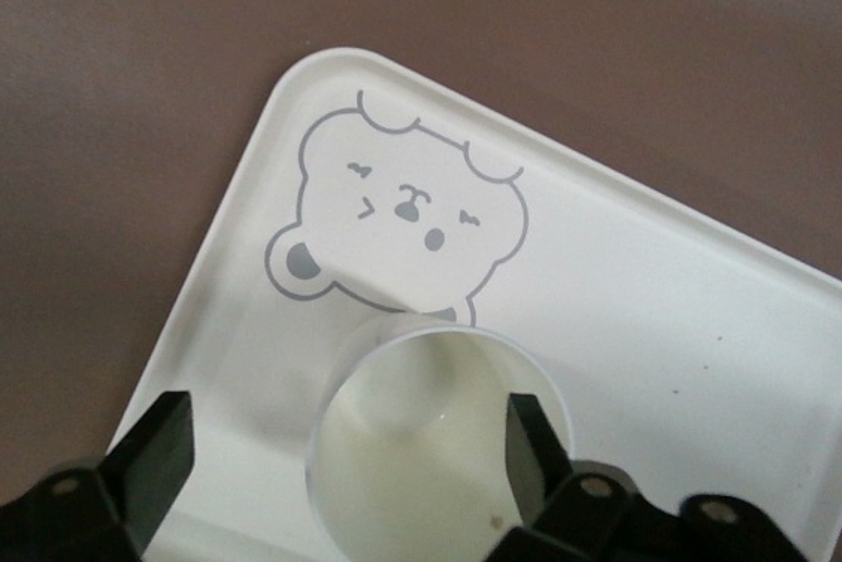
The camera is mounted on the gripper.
How far must the fingertips go to be at the tray at pixel (x=650, y=338)?
(A) 23.2 centimeters (B) 33.9 centimeters (C) 15.9 centimeters (D) 10.9 centimeters
C
